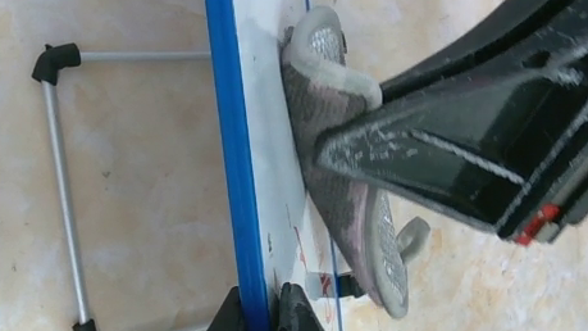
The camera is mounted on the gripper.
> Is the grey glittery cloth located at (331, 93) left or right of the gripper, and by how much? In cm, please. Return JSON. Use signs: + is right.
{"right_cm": 2.1}
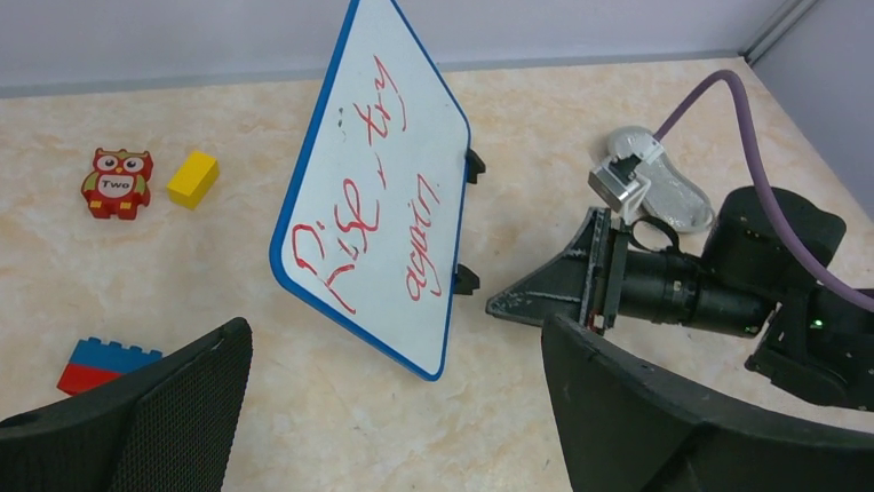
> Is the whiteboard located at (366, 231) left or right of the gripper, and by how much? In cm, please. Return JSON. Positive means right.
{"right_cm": -2.2}
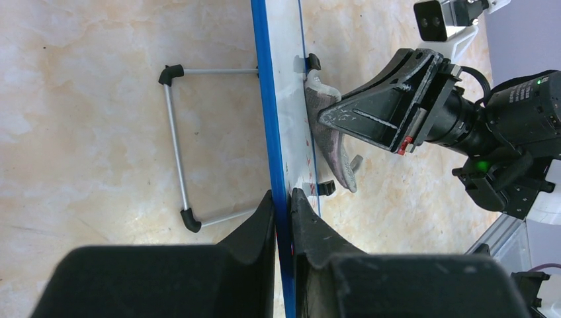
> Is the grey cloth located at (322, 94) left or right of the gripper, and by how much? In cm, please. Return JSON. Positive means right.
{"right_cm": 3.4}
